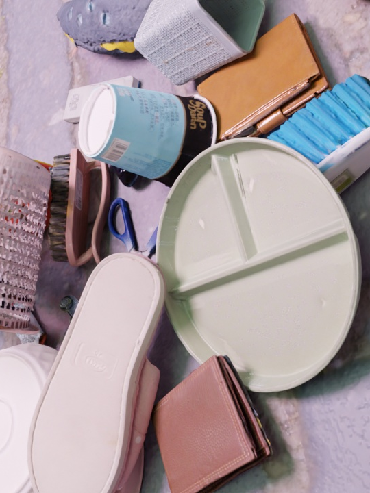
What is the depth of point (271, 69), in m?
0.649
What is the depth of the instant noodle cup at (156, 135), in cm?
68.0
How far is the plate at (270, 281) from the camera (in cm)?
57.2
